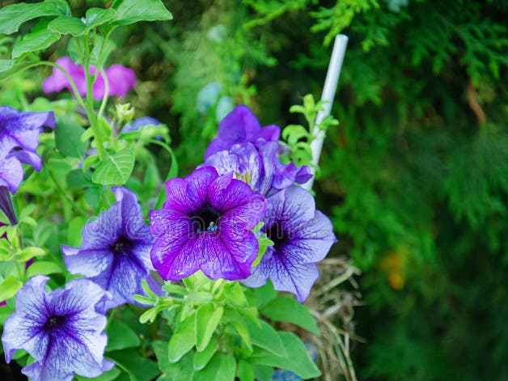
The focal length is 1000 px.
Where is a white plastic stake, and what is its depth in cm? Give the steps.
Position in the image: (327, 98)
Edge pixels: (307, 188), (341, 35)
Size in pixels = sqrt((341 - 307)^2 + (188 - 35)^2) = 157 px
Actual size: about 11.1 cm
Distance from the camera = focal length * actual size / size in pixels = 1000 * 11.1 / 157 = 70.7 cm
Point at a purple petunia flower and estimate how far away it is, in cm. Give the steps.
Position in the image: (116, 250)
Edge pixels: (112, 306), (119, 187)
Size in pixels = sqrt((119 - 112)^2 + (306 - 187)^2) = 119 px
Actual size: about 7.5 cm
Distance from the camera = focal length * actual size / size in pixels = 1000 * 7.5 / 119 = 63.0 cm
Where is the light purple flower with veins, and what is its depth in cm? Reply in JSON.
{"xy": [57, 332], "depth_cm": 60.6}
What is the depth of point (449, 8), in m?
0.894
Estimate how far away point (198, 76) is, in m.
0.923
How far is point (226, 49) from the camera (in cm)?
89.2
